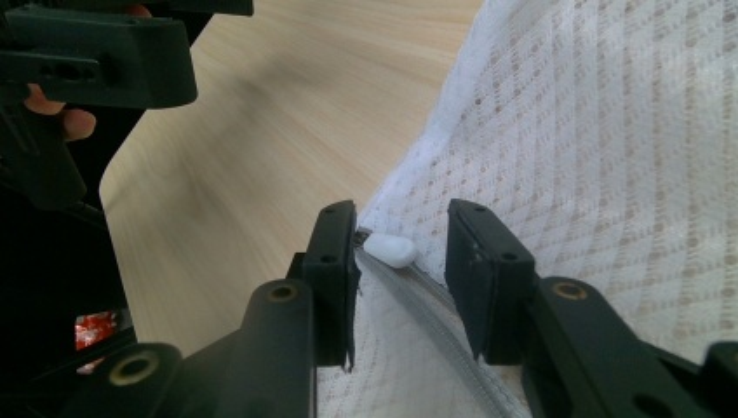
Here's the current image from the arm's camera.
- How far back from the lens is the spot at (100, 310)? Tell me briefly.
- I'd say 51.6 inches.
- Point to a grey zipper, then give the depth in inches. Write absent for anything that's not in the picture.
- (436, 328), 3.8 inches
